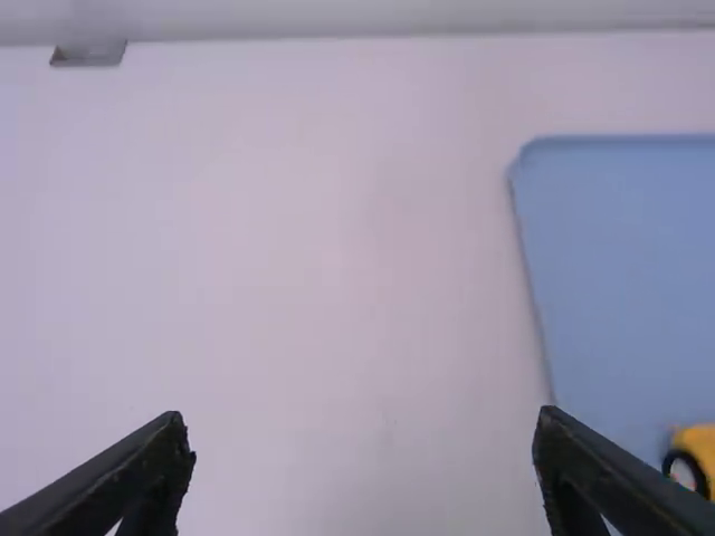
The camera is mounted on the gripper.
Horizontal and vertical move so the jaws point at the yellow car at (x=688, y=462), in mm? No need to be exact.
158 mm right, 100 mm down

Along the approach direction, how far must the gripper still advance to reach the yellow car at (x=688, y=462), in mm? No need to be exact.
78 mm

